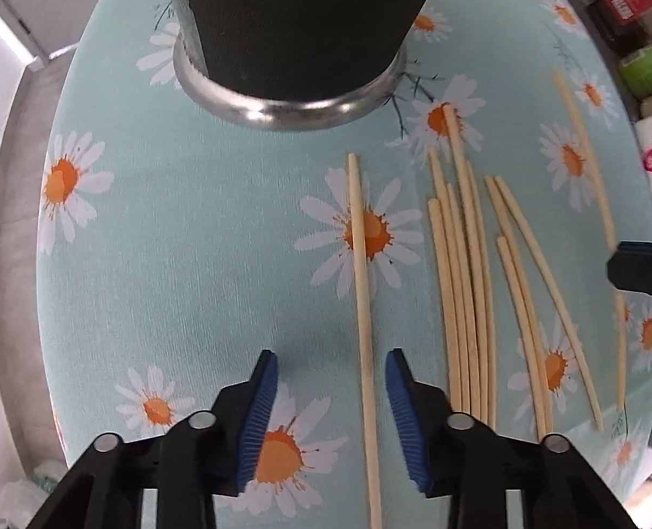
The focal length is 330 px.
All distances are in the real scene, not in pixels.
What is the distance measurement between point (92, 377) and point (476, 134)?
22.4 cm

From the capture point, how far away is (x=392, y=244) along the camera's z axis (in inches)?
5.57

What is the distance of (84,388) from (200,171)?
0.113 metres

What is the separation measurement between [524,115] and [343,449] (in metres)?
0.211

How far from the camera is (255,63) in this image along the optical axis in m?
0.105

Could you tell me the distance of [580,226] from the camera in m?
0.163

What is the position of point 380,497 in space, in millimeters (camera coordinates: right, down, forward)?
(26, 112, 130)

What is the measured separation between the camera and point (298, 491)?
0.410 feet

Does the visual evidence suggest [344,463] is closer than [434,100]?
Yes

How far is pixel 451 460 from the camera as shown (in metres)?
0.066

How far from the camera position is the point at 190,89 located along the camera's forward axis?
13.2 cm

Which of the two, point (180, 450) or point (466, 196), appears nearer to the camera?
point (180, 450)

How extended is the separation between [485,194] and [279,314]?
0.380 feet

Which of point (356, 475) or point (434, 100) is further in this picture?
point (434, 100)

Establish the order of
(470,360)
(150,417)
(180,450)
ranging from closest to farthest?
(180,450) < (150,417) < (470,360)

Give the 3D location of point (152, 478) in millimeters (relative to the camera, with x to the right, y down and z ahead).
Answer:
(-44, 53, 62)

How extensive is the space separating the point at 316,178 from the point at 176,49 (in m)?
0.106

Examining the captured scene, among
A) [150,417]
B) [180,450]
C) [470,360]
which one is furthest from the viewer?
[470,360]

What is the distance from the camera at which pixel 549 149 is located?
164mm

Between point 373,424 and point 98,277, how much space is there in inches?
5.41

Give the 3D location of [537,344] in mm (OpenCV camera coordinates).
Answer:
(113, 42, 147)

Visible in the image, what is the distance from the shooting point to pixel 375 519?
0.128m

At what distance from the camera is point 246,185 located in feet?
0.441
